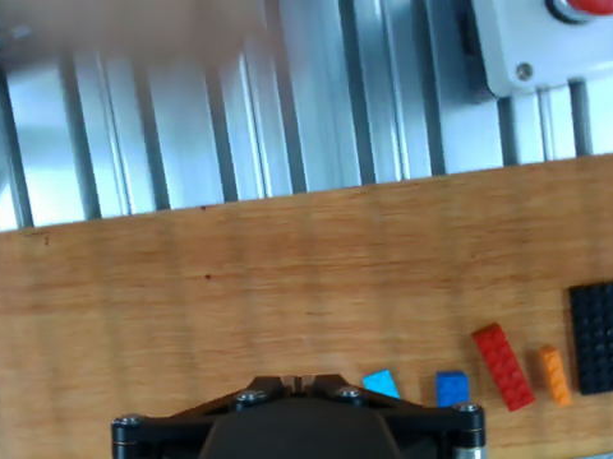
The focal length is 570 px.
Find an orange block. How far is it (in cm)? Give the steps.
Location: (553, 374)
Endpoints: (547, 346), (562, 406)
Apparent size = sqrt((562 - 547)**2 + (406 - 346)**2) = 62 px
Actual size ~ 3.4 cm
Distance from the camera = focal length * actual size / apparent size = 570 * 3.4 / 62 = 31.3 cm
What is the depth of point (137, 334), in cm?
34.4
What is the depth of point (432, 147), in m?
0.328
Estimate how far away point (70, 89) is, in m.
0.332
